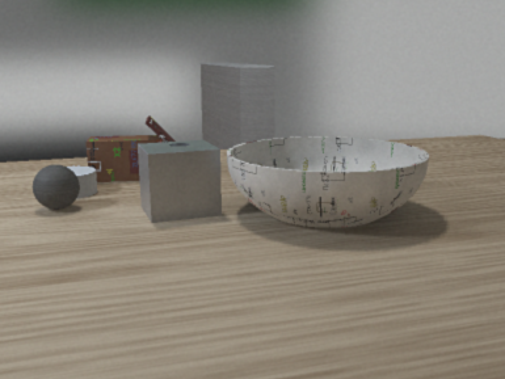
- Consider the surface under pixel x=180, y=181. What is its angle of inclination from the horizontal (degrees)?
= 90
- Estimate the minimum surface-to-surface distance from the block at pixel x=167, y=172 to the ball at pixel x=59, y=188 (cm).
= 6
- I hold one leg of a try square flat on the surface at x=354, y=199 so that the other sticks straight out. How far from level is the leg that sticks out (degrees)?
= 25
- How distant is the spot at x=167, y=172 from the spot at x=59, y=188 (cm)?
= 11
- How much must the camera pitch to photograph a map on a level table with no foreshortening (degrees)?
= 76
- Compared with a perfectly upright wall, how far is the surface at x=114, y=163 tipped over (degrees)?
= 0
